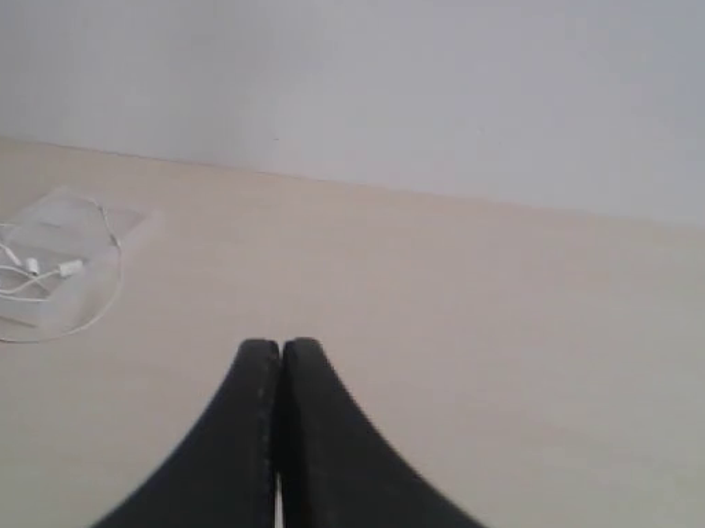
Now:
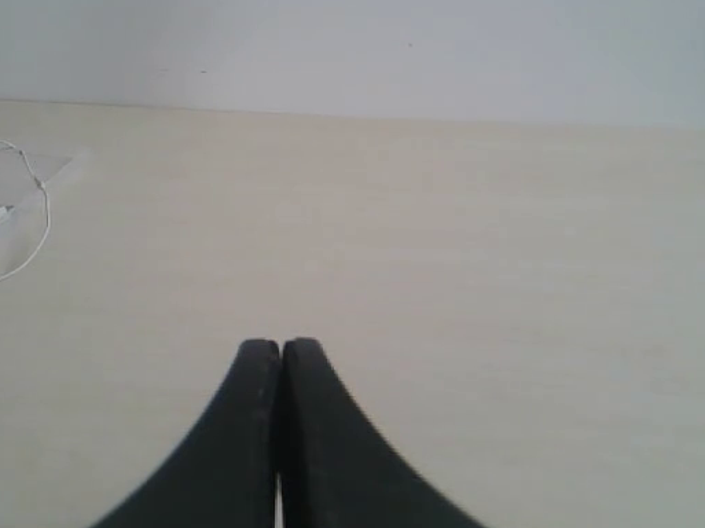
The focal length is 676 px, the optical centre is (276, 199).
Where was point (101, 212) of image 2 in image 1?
[169, 273]
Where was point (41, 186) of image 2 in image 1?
[117, 243]
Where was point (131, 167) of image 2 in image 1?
[200, 229]
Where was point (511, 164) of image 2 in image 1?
[579, 259]
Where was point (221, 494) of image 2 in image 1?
on the gripper
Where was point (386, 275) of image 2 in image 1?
[443, 367]
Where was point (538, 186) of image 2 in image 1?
[605, 285]
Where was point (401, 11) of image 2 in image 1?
[475, 98]
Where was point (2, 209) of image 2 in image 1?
[78, 262]
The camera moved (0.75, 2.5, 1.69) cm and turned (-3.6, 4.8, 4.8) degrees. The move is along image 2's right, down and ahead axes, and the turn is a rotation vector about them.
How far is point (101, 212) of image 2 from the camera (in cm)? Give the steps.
Same point in image 1: (169, 273)
Lens distortion: small
Corrected for the turn = (169, 273) rotated by (3.6, -4.8, -4.8) degrees = (116, 242)
Parallax in y = 242 - 212 = 30 px
Pixels from centre = 242 - 199 = 43 px
Depth = (focal length · move down - pixels from centre · move ahead) / parallax = (676 · 2.5 - 43 · 1.69) / 30 = (1690 - 72.67) / 30 = 1617.33 / 30 = 53.9 cm
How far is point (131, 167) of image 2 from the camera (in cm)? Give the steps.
Same point in image 1: (200, 229)
Lens distortion: small
Corrected for the turn = (200, 229) rotated by (3.6, -4.8, -4.8) degrees = (143, 195)
Parallax in y = 195 - 167 = 28 px
Pixels from centre = 195 - 199 = -4 px
Depth = (focal length · move down - pixels from centre · move ahead) / parallax = (676 · 2.5 - (-4) · 1.69) / 28 = (1690 - (-6.76)) / 28 = 1696.76 / 28 = 60.6 cm
